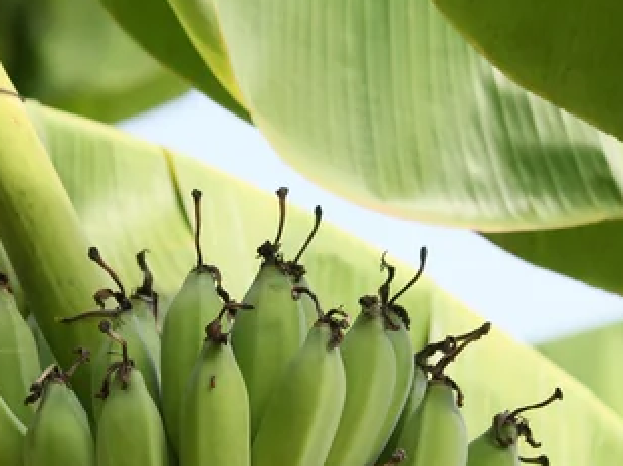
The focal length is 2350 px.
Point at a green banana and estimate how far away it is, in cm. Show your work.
Location: (185, 332)
Opposite edges: (171, 444), (199, 193)
Apparent span = √((199 - 171)² + (444 - 193)²) = 253 px
Actual span ≈ 13.9 cm
Depth = focal length · actual span / apparent span = 2350 · 13.9 / 253 = 129.1 cm
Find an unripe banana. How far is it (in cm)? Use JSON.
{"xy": [216, 442], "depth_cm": 123.8}
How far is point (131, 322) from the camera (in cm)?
128.0
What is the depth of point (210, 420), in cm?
123.4
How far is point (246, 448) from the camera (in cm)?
124.8
